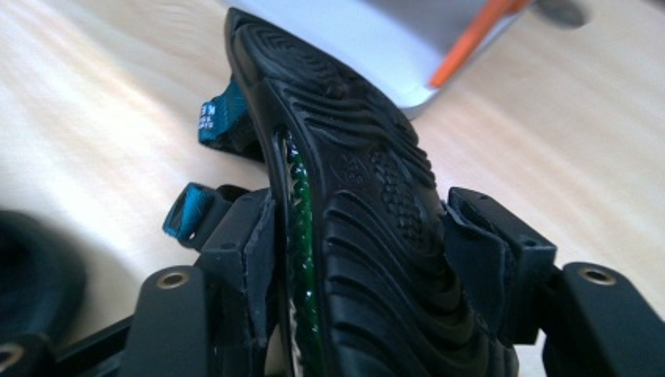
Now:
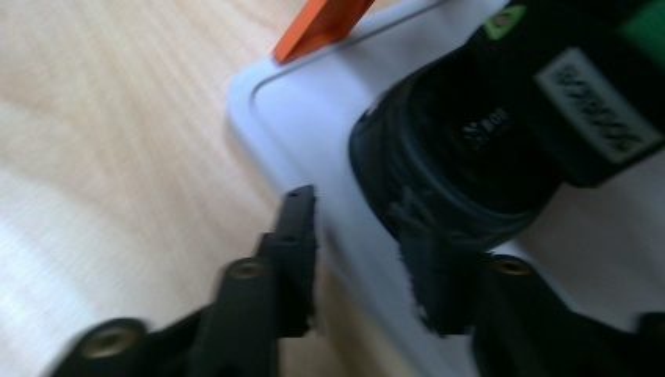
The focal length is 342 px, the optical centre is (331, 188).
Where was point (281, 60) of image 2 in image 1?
out of view
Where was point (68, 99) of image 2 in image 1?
out of view
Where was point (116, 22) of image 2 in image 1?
out of view
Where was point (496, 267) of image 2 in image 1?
on the gripper
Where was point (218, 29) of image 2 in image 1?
out of view
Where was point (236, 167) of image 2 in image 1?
out of view
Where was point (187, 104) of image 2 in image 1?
out of view
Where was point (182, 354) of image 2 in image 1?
on the gripper
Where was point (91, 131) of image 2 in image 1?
out of view
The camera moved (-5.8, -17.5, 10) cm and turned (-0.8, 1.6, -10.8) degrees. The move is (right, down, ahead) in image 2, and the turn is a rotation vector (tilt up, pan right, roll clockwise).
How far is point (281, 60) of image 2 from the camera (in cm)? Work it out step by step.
Same point in image 1: out of view, so can't triangulate
Depth: about 14.1 cm
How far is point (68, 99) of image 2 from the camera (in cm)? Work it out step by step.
Same point in image 1: out of view, so can't triangulate
Depth: about 12.8 cm
